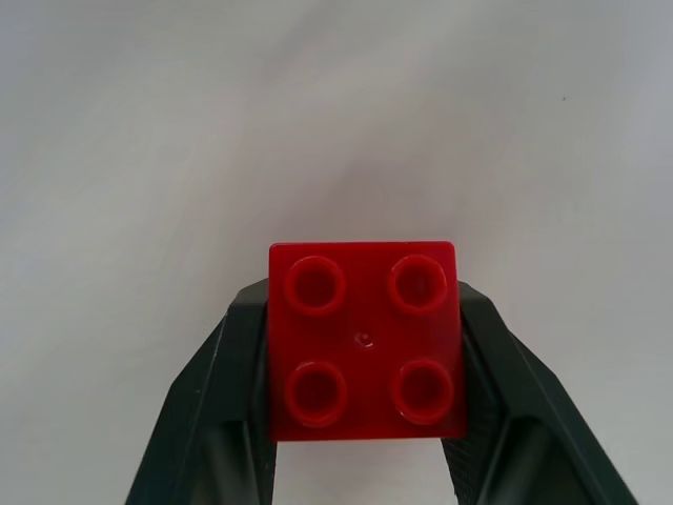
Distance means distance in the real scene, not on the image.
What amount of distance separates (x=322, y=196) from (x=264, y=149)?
0.022 metres

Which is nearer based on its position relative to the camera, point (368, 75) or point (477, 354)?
point (477, 354)

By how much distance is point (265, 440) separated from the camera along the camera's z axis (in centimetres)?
6.6

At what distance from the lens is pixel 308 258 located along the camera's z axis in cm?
6.8

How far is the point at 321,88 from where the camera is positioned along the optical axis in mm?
123

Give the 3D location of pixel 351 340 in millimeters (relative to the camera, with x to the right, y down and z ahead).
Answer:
(4, 15, 68)

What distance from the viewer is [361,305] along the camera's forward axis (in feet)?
0.226

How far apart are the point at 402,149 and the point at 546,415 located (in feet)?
0.268

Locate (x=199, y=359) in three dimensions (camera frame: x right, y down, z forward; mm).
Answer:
(-21, 17, 65)

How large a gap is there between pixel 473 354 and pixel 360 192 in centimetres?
6.3

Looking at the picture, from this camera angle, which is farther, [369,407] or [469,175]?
[469,175]

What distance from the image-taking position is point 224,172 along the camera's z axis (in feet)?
0.391

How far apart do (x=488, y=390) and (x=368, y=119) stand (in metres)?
0.086

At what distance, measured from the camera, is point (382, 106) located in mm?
122

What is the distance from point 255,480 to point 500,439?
3.7cm

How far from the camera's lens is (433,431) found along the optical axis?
6.7 cm

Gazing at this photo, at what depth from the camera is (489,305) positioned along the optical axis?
2.92 inches

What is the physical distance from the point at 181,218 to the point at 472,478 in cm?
9.4

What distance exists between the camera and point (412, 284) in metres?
0.070

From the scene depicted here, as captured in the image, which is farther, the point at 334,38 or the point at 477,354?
the point at 334,38

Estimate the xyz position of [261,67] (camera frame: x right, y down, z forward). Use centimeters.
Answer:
(-2.1, -5.5, 12.4)
